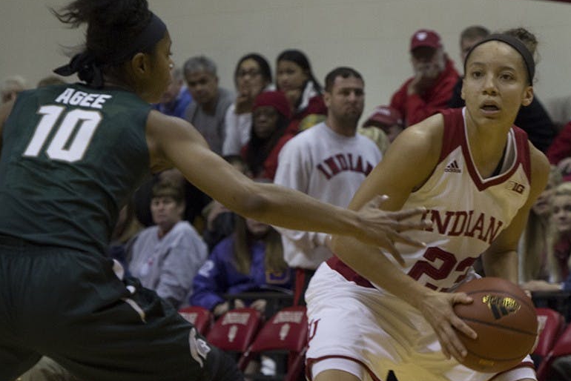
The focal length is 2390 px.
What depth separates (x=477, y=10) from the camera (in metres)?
19.3

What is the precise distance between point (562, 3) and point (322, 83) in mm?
2973

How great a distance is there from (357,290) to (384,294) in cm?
10

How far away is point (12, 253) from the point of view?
668 cm

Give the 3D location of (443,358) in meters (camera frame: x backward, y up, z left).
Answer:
(-8.33, -0.59, -0.55)

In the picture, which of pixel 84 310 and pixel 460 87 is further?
pixel 460 87

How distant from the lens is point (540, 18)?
1882 centimetres

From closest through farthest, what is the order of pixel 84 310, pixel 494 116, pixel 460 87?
pixel 84 310, pixel 494 116, pixel 460 87

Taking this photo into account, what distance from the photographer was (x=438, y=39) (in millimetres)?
16622

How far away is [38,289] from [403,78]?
44.3 feet

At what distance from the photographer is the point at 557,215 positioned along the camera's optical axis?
1392cm

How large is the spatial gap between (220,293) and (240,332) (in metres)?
1.36

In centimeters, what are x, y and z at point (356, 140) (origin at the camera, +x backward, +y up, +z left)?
(-1383, 29, -41)

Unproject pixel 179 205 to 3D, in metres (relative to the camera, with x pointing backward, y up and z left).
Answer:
(-15.82, -0.10, 0.70)

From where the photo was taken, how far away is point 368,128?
15.5 metres

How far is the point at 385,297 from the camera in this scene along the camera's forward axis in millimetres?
8325

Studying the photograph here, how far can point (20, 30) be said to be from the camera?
24.6 metres

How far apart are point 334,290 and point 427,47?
8.25 meters

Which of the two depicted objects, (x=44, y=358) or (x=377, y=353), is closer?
(x=377, y=353)

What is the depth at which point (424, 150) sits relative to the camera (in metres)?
8.04

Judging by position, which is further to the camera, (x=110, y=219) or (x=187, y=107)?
(x=187, y=107)

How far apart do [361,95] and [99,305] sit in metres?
7.26

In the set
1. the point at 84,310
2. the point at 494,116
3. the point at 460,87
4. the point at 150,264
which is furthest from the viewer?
the point at 150,264
